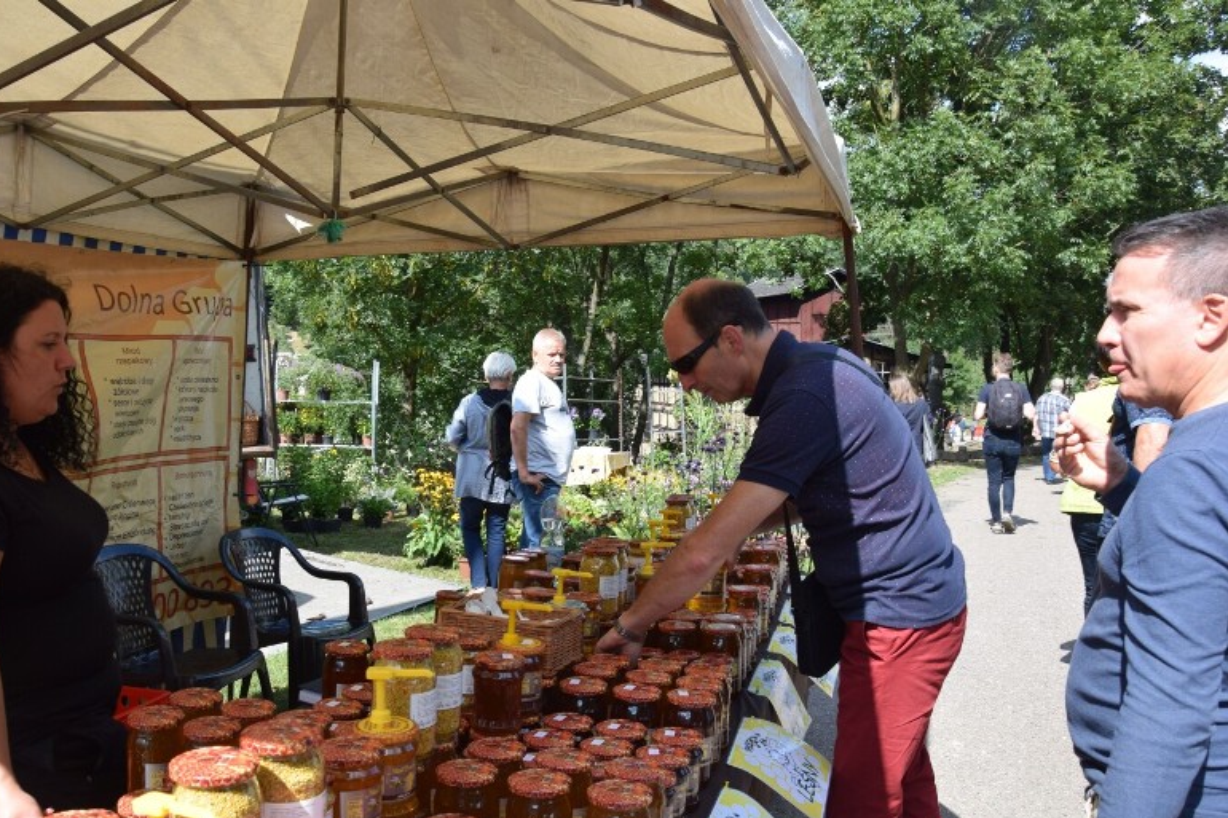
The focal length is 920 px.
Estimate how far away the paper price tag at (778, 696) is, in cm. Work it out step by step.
Endpoints: (756, 667), (809, 725)
True span ≈ 26.9 cm
Span in the image = √((809 − 756)² + (725 − 667)²) = 79 px
Distance = focal length × true span ÷ span in the image = 920 × 26.9 ÷ 79 = 313.3 cm
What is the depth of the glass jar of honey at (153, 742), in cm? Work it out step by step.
Endpoints: (153, 703), (153, 790)
True span ≈ 15.6 cm
Span in the image = 790 − 703 = 87 px
Distance = focal length × true span ÷ span in the image = 920 × 15.6 ÷ 87 = 165.0 cm
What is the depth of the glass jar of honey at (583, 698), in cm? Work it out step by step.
Endpoints: (557, 698), (609, 698)
True span ≈ 13.3 cm
Span in the image = 609 − 557 = 52 px
Distance = focal length × true span ÷ span in the image = 920 × 13.3 ÷ 52 = 235.3 cm
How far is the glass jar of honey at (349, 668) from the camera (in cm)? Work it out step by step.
Endpoints: (334, 640), (334, 696)
True span ≈ 13.9 cm
Span in the image = 696 − 640 = 56 px
Distance = focal length × true span ÷ span in the image = 920 × 13.9 ÷ 56 = 228.4 cm
